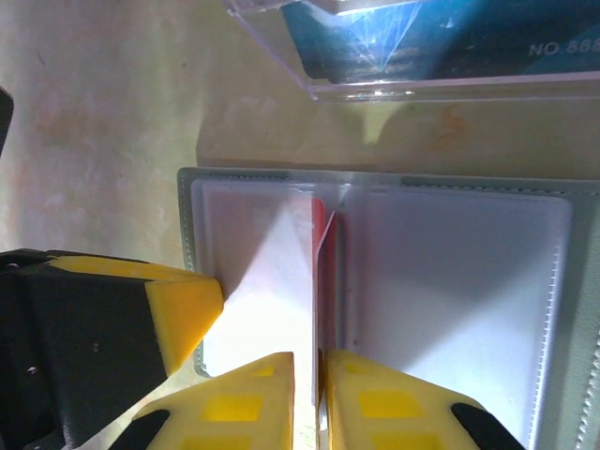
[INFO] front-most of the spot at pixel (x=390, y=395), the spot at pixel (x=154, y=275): spot at pixel (x=390, y=395)
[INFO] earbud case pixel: not in frame
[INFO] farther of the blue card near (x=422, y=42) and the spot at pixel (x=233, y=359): spot at pixel (x=233, y=359)
